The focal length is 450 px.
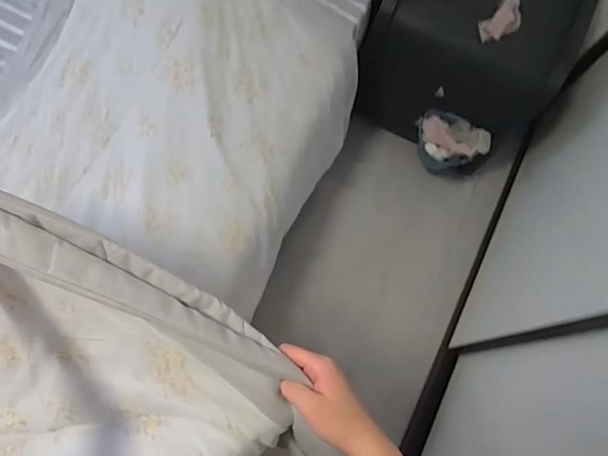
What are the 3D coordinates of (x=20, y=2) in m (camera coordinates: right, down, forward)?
(-0.657, -0.513, 1.054)

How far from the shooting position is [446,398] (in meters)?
1.27

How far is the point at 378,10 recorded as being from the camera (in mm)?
1252

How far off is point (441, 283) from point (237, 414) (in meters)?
1.21

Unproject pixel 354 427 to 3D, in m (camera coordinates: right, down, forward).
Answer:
(0.042, 0.170, 0.372)

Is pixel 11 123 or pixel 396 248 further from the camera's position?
pixel 396 248

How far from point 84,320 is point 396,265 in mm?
1291

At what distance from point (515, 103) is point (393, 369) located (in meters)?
0.83

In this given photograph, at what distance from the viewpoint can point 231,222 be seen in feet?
2.95

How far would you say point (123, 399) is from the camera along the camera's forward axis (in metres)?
0.49

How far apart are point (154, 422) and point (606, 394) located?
2.339 feet

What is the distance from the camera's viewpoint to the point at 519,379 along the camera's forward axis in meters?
0.95

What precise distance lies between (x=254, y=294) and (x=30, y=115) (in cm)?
60.3

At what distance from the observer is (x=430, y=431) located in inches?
48.75

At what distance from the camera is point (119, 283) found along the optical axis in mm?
343

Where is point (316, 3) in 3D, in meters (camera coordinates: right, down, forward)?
(0.020, -0.507, 1.125)

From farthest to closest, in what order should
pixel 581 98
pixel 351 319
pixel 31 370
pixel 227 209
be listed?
pixel 351 319
pixel 581 98
pixel 227 209
pixel 31 370

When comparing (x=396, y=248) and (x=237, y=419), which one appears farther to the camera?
(x=396, y=248)

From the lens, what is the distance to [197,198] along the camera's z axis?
2.910 feet

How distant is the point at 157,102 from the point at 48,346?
23.37 inches

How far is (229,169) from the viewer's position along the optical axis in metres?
0.93

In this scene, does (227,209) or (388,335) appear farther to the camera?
(388,335)

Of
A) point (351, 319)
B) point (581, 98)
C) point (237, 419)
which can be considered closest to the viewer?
point (237, 419)
